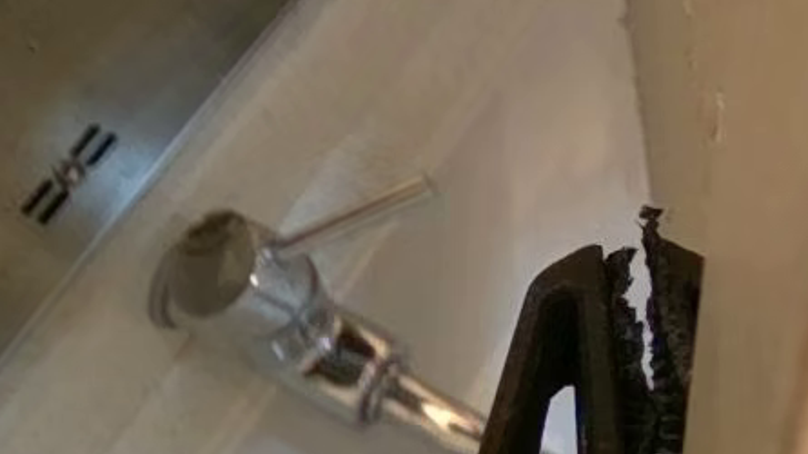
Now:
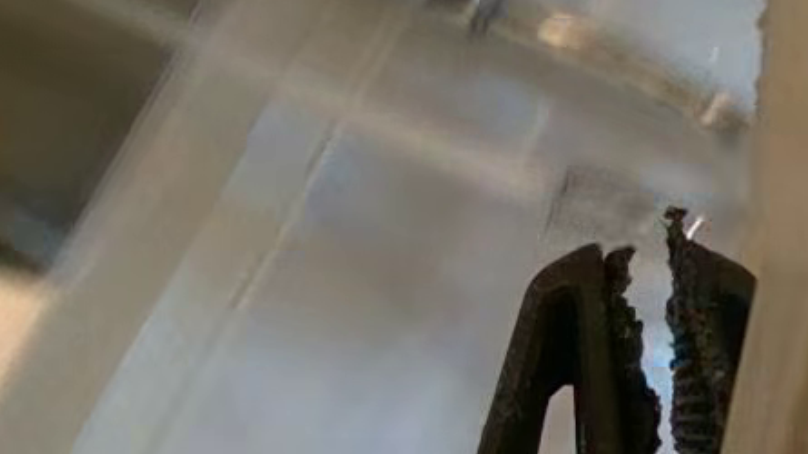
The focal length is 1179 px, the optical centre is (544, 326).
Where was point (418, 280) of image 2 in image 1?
out of view
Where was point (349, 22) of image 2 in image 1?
[201, 390]
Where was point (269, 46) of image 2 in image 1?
[89, 417]
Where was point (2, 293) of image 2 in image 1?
out of view
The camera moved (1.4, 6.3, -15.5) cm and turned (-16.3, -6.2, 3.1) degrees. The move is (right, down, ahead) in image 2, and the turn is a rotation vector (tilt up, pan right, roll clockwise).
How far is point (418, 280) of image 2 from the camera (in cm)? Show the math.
In image 1: out of view, so can't triangulate
Estimated depth ≈ 73.5 cm
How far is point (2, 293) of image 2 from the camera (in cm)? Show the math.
In image 1: out of view, so can't triangulate
Estimated depth ≈ 58.6 cm
